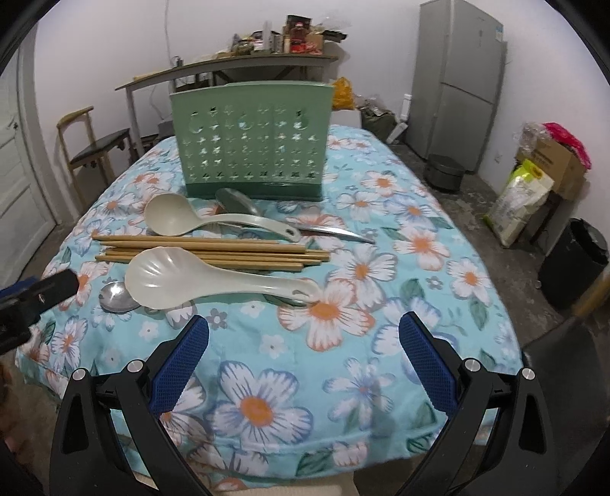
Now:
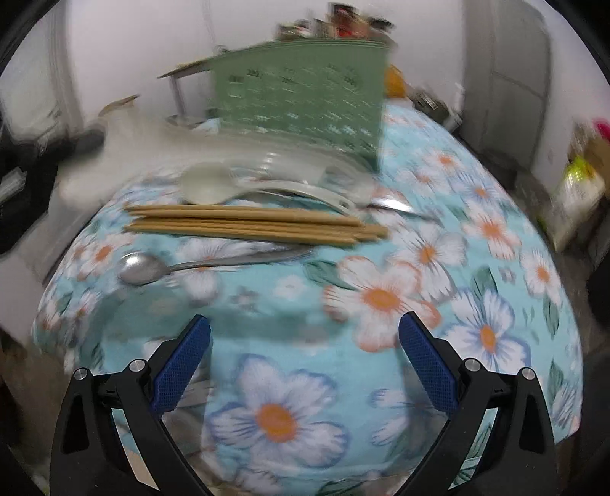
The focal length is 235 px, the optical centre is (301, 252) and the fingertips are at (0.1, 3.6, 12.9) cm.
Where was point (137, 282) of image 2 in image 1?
[121, 309]
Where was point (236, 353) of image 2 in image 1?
[217, 361]
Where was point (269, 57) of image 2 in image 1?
[226, 96]
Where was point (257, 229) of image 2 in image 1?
[219, 258]
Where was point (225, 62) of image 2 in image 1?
[185, 98]
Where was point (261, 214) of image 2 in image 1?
[220, 245]
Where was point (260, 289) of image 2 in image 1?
[229, 310]
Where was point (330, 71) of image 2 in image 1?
[281, 111]
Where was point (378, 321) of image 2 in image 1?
[324, 327]
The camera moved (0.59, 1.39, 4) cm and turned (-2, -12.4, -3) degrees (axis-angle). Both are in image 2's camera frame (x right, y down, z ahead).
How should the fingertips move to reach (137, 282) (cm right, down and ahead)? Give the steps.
Same point in image 1: (121, 309)
Lens distortion: too large to triangulate
Depth by eye ≈ 16.3 cm
Right of the camera ≈ -14.0 cm
Down from the camera ≈ 2.5 cm
Offset = (right, down, depth) − fingertips = (-14.0, 2.5, 16.3) − (0.1, 3.6, 12.9) = (-14.1, -1.1, 3.4) cm
Between the fingers? no
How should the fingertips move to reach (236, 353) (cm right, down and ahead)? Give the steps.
Same point in image 1: (217, 361)
Lens distortion: too large to triangulate
Depth by eye ≈ 12.2 cm
Right of the camera ≈ -3.7 cm
Down from the camera ≈ 5.8 cm
Offset = (right, down, depth) − fingertips = (-3.7, 5.8, 12.2) − (0.1, 3.6, 12.9) = (-3.8, 2.2, -0.7) cm
Between the fingers? no
